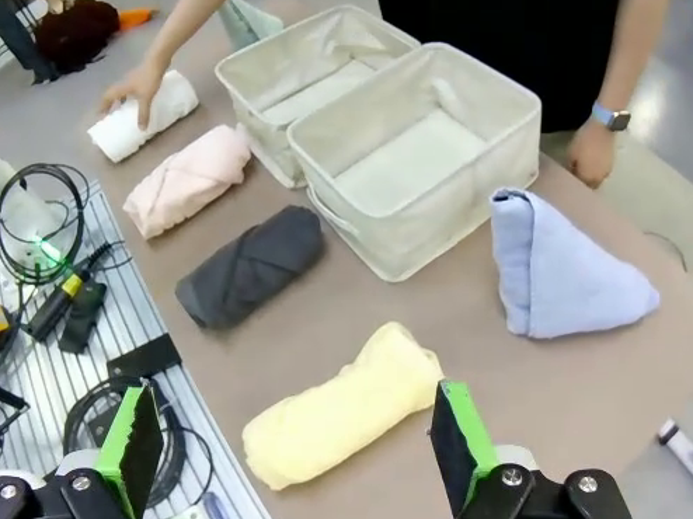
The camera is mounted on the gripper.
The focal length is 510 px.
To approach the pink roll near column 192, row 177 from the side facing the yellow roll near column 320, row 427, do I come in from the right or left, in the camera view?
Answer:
Right.
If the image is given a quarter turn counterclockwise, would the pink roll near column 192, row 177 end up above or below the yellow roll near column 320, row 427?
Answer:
Below.
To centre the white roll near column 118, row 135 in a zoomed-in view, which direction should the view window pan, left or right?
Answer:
Left.
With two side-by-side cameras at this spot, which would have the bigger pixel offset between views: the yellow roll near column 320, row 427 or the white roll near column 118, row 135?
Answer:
The yellow roll.
